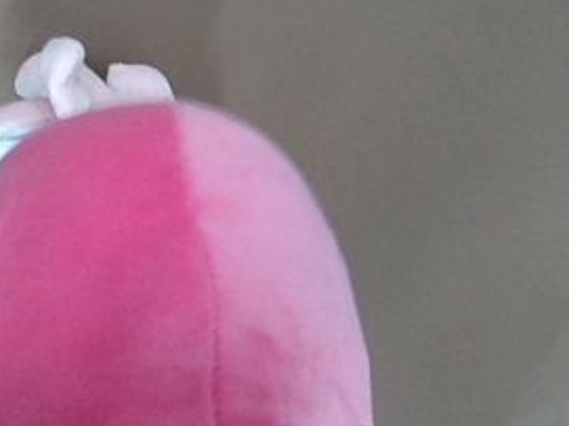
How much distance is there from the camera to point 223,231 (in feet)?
0.628

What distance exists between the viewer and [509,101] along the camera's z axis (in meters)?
0.556

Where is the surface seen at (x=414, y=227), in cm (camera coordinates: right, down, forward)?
(8.7, 1.1, 58.2)

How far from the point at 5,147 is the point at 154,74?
0.157 meters

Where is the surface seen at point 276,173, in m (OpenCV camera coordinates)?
(-0.003, -0.010, 0.218)

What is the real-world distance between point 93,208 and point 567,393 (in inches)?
22.10

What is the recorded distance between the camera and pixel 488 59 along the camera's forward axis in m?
0.542

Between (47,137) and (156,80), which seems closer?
(47,137)

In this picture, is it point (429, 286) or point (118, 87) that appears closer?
point (118, 87)

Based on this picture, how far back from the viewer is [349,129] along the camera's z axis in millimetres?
544

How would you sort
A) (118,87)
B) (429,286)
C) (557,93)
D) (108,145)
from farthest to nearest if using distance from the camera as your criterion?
(429,286) > (557,93) > (118,87) > (108,145)

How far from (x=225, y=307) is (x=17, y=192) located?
57 millimetres

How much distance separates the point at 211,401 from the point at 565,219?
1.546 ft

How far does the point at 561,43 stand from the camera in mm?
545

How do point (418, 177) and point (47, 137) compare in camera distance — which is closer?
point (47, 137)

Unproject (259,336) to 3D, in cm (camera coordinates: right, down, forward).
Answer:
(-0.6, 2.9, 18.8)

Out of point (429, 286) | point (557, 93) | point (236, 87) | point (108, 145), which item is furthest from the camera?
point (429, 286)

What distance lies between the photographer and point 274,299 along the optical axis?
0.642ft

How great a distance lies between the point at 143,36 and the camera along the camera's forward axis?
1.627ft

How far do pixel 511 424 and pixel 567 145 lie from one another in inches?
9.02

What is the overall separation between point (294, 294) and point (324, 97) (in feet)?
1.126

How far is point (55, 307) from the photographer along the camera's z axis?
0.566 ft

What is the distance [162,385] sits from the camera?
0.173 meters
